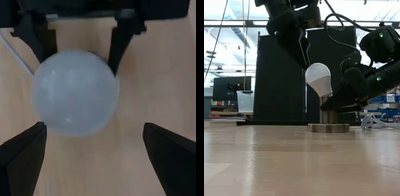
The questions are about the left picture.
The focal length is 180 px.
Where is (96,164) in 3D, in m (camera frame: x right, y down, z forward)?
(-0.003, 0.092, 0.244)

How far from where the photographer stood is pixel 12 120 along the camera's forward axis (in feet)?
0.825

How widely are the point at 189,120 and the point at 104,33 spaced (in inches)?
6.68

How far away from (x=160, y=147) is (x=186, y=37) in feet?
0.730

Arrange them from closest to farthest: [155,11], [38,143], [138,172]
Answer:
1. [38,143]
2. [155,11]
3. [138,172]

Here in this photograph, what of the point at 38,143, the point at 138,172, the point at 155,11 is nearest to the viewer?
the point at 38,143

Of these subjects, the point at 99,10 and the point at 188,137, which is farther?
the point at 188,137

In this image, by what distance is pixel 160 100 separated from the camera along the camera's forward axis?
0.253 meters

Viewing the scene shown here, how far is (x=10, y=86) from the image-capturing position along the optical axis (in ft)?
0.843

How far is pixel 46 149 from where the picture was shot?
247 millimetres

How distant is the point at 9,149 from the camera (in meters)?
0.066

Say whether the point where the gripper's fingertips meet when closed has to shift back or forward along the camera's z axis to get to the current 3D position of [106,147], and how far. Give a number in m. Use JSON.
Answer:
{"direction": "forward", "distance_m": 0.137}

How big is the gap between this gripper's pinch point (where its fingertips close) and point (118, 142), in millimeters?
147

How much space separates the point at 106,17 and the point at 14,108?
0.183m

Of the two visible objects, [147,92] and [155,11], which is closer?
[155,11]

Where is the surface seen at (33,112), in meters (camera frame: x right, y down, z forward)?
(-0.096, 0.022, 0.253)

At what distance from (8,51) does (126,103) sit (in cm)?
19.8

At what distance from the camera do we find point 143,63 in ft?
0.849

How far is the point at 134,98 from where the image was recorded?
254 millimetres

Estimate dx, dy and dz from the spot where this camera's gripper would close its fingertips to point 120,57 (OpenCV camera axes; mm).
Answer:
(23, -61, 70)

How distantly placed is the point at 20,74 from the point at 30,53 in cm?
3.6

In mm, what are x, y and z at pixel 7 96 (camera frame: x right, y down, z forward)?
(-138, -3, 255)

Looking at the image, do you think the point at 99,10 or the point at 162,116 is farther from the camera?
the point at 162,116

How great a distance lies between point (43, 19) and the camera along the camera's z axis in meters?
0.177

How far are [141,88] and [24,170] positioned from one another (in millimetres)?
211

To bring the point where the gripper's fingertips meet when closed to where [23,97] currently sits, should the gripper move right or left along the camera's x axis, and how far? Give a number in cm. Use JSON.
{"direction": "left", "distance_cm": 11.1}

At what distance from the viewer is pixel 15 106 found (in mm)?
254
